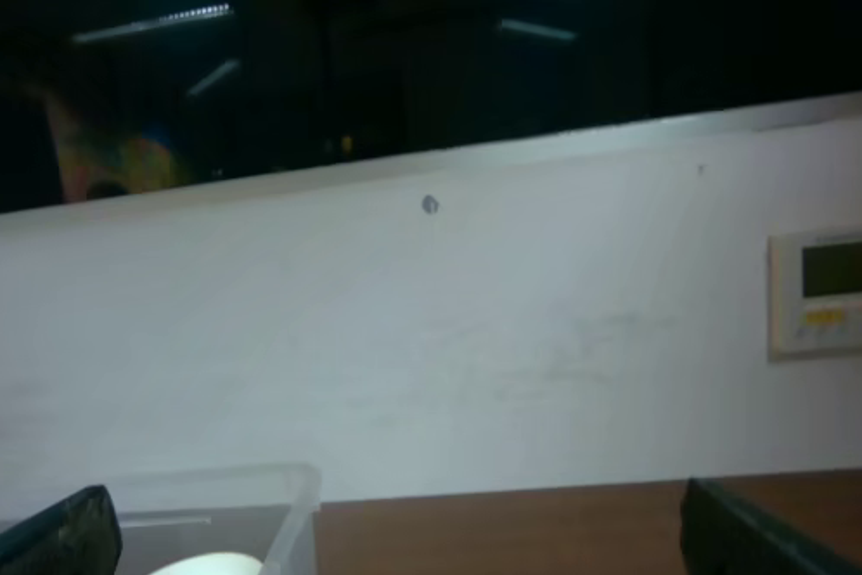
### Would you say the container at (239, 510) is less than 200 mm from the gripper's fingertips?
Nope

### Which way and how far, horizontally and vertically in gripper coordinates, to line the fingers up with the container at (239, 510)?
120 mm left, then 262 mm down

